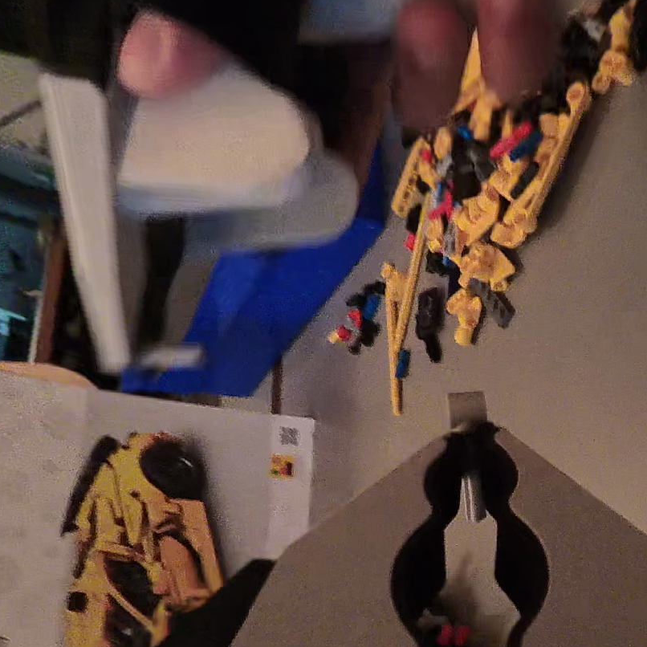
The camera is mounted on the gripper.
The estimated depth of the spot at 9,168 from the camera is 189 inches.
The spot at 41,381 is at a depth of 17 inches.
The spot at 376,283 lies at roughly 16 inches from the camera.
